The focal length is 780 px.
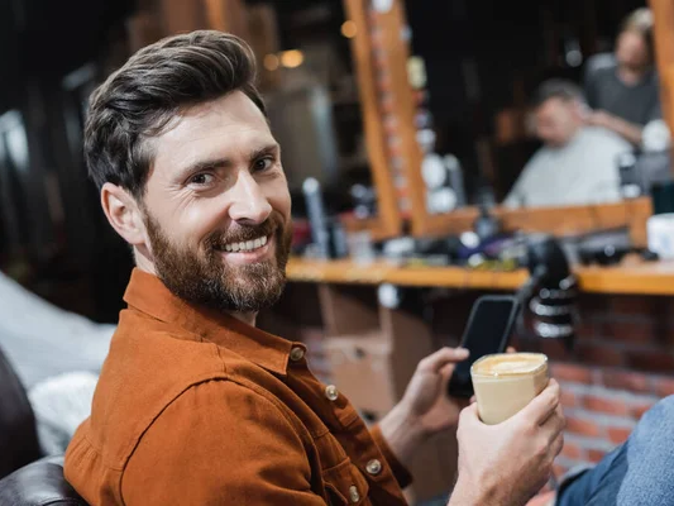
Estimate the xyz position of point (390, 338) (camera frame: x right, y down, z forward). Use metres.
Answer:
(0.21, 0.33, 3.06)

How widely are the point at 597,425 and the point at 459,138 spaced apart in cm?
151

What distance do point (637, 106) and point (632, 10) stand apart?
32 centimetres

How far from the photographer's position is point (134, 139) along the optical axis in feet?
3.52

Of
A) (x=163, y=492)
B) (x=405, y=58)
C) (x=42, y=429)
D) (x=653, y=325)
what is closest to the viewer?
(x=163, y=492)

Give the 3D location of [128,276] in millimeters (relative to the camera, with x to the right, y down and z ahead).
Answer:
(-347, 39, 1292)

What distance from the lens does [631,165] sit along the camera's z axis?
2.59m

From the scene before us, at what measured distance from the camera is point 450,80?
11.9 ft

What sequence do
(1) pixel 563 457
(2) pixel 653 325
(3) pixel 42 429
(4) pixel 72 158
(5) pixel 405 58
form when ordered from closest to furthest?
(3) pixel 42 429
(2) pixel 653 325
(1) pixel 563 457
(5) pixel 405 58
(4) pixel 72 158

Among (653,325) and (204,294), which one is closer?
(204,294)

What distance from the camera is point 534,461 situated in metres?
1.02

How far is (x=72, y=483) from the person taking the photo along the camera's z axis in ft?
3.51

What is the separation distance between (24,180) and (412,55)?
15.3 feet

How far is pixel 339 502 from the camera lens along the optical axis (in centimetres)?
107

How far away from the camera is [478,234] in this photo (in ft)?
10.2

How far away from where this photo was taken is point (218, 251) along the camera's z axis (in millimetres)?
1090

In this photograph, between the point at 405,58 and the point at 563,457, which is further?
the point at 405,58

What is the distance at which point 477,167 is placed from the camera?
357 cm

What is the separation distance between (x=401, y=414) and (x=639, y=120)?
1.72 m

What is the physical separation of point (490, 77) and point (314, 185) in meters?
0.97

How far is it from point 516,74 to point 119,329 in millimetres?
2585

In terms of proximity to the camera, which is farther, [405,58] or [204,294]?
[405,58]

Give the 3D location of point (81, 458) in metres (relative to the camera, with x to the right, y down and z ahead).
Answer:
(-0.35, 0.28, 1.07)
